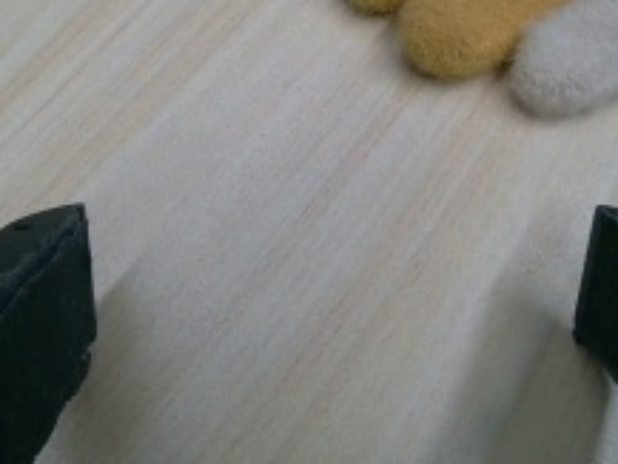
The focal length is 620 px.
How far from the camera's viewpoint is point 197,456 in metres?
0.095

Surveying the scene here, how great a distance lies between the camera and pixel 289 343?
103 mm

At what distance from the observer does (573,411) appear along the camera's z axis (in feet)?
0.330

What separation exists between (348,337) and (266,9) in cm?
7.5

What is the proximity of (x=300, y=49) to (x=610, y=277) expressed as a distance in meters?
0.076

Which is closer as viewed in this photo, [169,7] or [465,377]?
[465,377]

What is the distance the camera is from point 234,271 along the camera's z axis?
0.108 metres

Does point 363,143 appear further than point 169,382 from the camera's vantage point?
Yes

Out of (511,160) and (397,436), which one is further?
(511,160)

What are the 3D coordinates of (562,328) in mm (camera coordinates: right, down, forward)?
(42, 16, 106)

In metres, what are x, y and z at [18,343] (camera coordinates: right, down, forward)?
(-0.031, 0.012, 0.066)

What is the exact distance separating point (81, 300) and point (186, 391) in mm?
25

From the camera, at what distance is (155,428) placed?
0.096 metres

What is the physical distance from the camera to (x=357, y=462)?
9.6cm

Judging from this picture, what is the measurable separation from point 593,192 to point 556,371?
36 millimetres

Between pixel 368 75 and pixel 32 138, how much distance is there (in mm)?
69

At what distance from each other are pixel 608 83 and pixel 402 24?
0.041m

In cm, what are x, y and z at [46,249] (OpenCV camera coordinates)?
(-3.2, 0.2, 7.4)

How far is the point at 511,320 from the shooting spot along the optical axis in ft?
0.349

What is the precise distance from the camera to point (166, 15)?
0.435 ft

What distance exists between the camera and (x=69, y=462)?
9.4 centimetres
